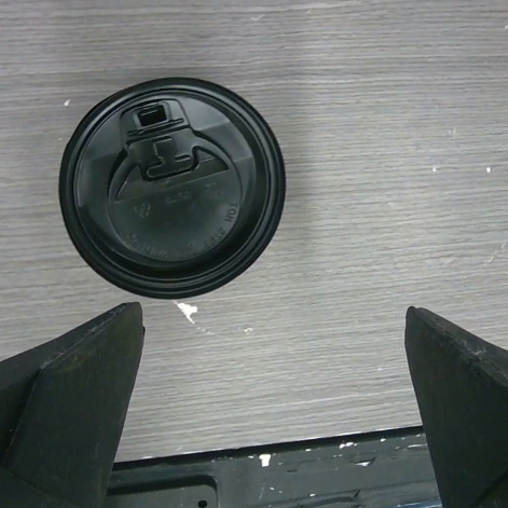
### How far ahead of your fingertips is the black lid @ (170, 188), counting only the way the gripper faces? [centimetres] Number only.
6.8

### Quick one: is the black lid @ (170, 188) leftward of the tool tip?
Yep.

